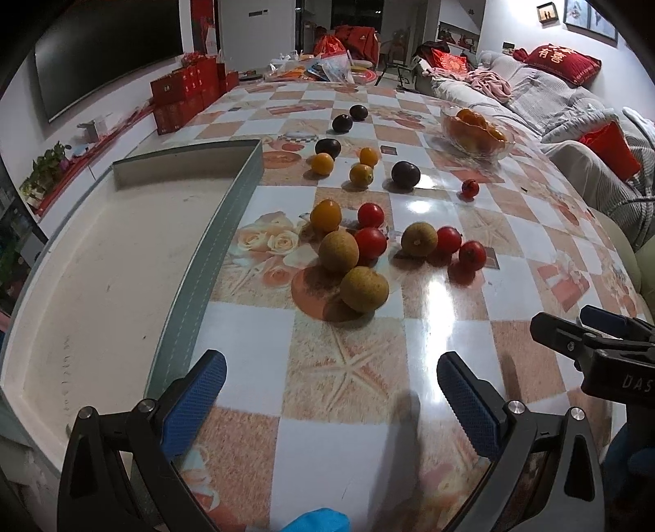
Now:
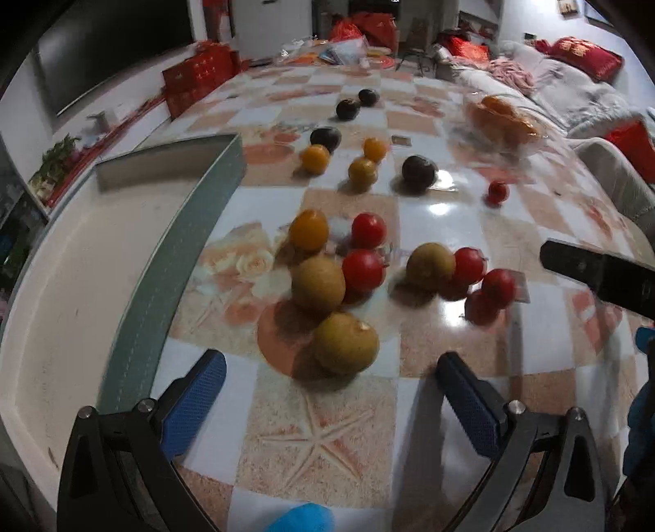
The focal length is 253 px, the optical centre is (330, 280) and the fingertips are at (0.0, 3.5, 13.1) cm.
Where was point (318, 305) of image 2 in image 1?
[340, 265]
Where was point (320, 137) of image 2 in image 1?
[324, 147]
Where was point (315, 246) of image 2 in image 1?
[332, 227]
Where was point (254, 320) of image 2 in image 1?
[288, 282]
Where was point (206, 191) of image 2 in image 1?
[243, 184]
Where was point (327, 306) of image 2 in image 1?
[347, 266]
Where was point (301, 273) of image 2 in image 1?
[326, 241]
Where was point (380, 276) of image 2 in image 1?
[384, 246]
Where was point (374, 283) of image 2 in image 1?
[380, 251]
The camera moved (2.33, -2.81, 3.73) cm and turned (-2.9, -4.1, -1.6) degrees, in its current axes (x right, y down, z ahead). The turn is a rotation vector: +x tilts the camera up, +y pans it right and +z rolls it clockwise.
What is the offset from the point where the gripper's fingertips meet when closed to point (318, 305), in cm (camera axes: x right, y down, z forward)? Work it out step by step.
Match in image 1: (340, 265)
Lens distortion: small
With the camera's turn undone = (340, 265) rotated by (2.9, 4.1, 1.6) degrees = (359, 253)
Shift in y = 253 - 305 = -52 px
Pixels from centre = 253 - 280 = -27 px
Depth = (focal length * move down - pixels from centre * move ahead) / shift = (253 * (-2.81) - (-27) * 3.73) / (-52) = (-710.93 - (-100.71)) / (-52) = -610.22 / (-52) = 11.7 cm
Right of the camera = (x - centre x) * depth / focal length = (318 - 330) * 11.7 / 253 = -0.6 cm
Down from the camera = (y - centre y) * depth / focal length = (305 - 280) * 11.7 / 253 = 1.2 cm
From the fingertips = (right, down, depth) - fingertips = (-0.6, 1.2, 11.7) - (0.0, 3.5, 13.1) = (-0.6, -2.3, -1.4) cm
Between the fingers? no
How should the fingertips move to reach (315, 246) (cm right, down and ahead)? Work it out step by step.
Match in image 1: (332, 227)
Lens distortion: small
With the camera's turn undone = (332, 227) rotated by (2.9, 4.1, 1.6) degrees = (352, 214)
Shift in x = 352 - 315 = 37 px
Pixels from centre = 352 - 330 = 22 px
Depth = (focal length * move right - pixels from centre * move ahead) / shift = (253 * 2.33 - 22 * 3.73) / 37 = (589.49 - 82.06) / 37 = 507.43 / 37 = 13.7 cm
Right of the camera = (x - centre x) * depth / focal length = (315 - 330) * 13.7 / 253 = -0.8 cm
Down from the camera = (y - centre y) * depth / focal length = (246 - 280) * 13.7 / 253 = -1.8 cm
From the fingertips = (right, down, depth) - fingertips = (-0.8, -1.8, 13.7) - (0.0, 3.5, 13.1) = (-0.8, -5.3, 0.6) cm
Between the fingers? no
